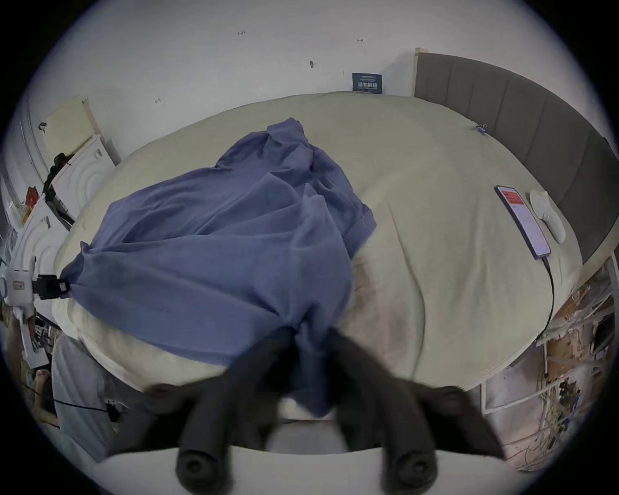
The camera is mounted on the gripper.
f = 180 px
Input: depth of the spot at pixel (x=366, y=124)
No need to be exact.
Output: 35 cm.
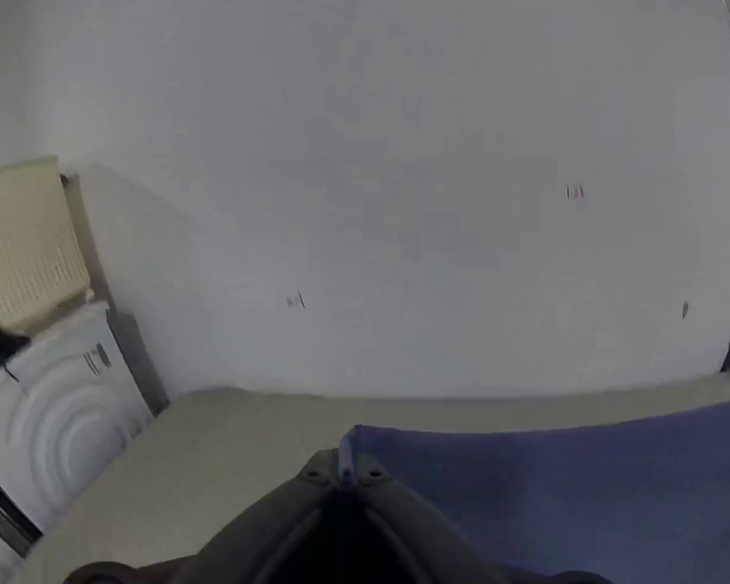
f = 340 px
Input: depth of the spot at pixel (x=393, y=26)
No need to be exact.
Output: 55 cm.
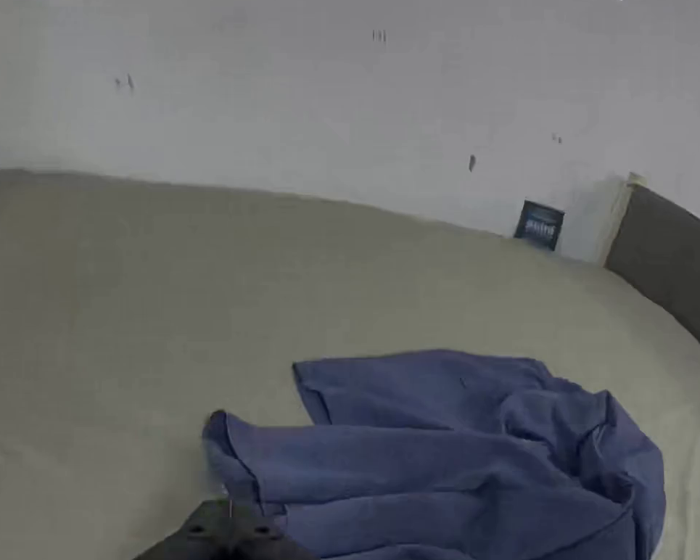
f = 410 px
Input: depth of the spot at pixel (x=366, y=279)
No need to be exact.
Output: 64 cm.
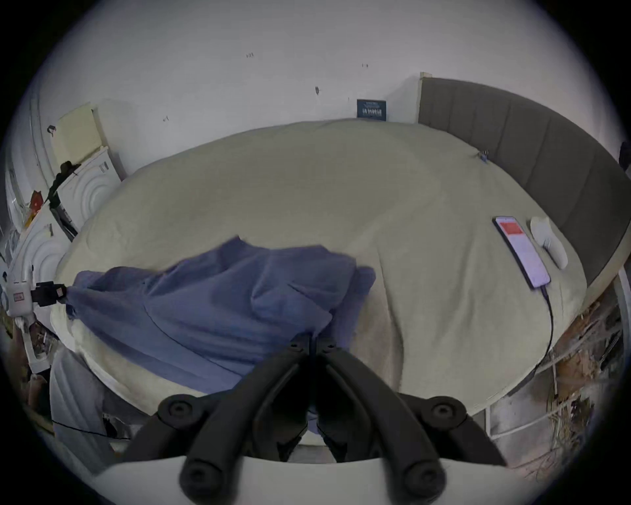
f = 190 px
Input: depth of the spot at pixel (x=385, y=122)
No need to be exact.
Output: 77 cm.
